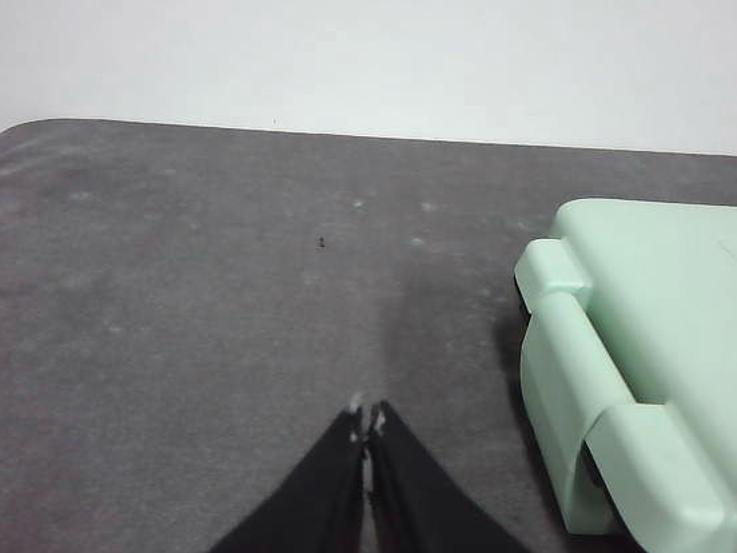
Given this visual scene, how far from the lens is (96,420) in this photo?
11.61 inches

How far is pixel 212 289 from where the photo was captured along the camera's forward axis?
0.404m

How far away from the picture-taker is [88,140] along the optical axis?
2.099ft

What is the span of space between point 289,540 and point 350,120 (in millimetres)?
664

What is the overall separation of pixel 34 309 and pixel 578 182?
0.503m

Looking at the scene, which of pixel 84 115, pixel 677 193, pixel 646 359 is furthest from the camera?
pixel 84 115

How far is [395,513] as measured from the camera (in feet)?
0.271

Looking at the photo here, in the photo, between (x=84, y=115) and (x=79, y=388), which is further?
(x=84, y=115)

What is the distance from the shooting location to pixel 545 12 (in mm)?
645

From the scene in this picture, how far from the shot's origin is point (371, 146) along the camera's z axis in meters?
0.684

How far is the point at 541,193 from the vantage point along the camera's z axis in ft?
1.941

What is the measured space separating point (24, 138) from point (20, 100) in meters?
0.078

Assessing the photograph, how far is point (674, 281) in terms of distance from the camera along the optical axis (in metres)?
0.266

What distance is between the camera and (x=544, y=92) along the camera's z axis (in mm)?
689

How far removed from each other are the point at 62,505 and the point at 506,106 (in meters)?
0.602

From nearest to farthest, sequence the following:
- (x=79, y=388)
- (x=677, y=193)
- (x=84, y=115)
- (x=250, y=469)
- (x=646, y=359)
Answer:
(x=646, y=359) < (x=250, y=469) < (x=79, y=388) < (x=677, y=193) < (x=84, y=115)

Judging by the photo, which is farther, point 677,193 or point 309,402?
point 677,193

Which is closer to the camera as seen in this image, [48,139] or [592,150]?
[48,139]

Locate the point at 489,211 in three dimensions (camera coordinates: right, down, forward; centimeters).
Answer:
(10.9, -5.8, 54.5)

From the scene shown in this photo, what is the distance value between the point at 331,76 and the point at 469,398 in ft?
1.519

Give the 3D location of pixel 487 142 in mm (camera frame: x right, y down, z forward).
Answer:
(141, -159, 718)

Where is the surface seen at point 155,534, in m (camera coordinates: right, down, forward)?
(-0.085, 0.104, 0.244)

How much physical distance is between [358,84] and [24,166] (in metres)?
0.348
